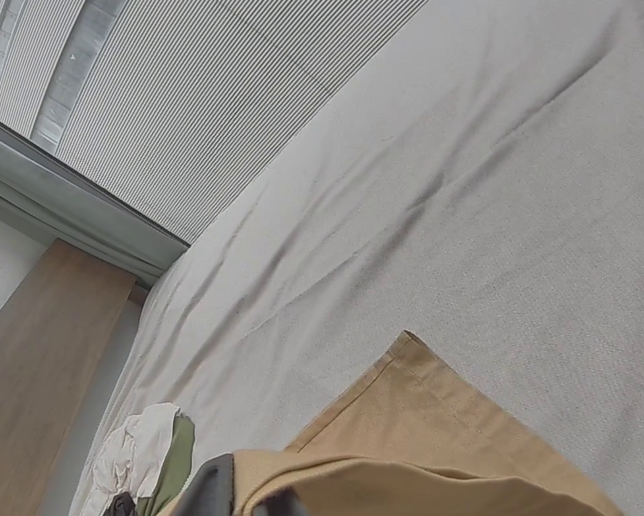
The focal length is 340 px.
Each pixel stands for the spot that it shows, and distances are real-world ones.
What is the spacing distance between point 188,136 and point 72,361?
0.869 meters

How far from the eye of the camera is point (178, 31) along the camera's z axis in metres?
0.885

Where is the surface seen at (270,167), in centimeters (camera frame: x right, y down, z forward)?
(-14.4, -26.6, 98.1)

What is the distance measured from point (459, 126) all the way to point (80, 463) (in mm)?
1217

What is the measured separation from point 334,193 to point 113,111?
92.9 centimetres

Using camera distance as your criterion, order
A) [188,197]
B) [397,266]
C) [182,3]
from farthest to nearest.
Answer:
[188,197] → [182,3] → [397,266]

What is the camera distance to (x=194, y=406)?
1.685 ft

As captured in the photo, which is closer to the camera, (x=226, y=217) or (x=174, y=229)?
(x=226, y=217)

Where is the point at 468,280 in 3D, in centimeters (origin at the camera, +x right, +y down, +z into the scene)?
(12.9, 1.8, 29.8)

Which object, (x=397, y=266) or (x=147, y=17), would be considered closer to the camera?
(x=397, y=266)

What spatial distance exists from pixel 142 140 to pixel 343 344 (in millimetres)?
1087

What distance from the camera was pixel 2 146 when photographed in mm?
862

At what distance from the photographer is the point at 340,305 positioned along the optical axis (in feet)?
1.313

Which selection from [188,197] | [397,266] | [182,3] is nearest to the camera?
[397,266]

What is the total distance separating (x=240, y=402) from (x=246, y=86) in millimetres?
950

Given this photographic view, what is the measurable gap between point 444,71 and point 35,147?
1.378 meters

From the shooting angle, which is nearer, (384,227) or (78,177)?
(384,227)

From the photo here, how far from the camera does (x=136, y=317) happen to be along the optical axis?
1286 millimetres

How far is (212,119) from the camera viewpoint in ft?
3.468

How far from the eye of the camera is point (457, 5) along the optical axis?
62.4 cm

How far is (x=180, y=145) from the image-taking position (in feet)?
3.598

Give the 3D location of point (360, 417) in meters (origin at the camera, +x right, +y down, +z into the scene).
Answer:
(0.039, 0.140, 0.290)

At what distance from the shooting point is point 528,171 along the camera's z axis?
30.8 centimetres
